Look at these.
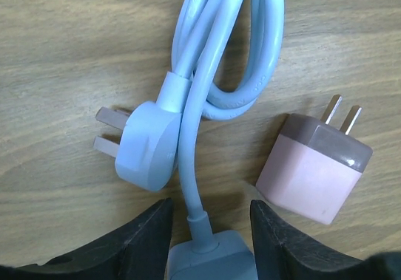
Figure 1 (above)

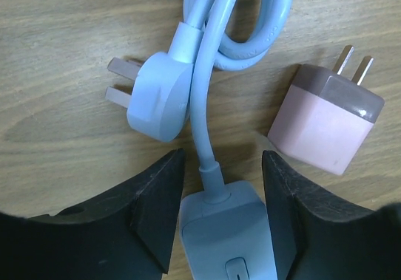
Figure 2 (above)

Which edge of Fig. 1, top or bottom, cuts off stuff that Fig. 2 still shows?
bottom
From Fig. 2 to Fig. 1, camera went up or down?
up
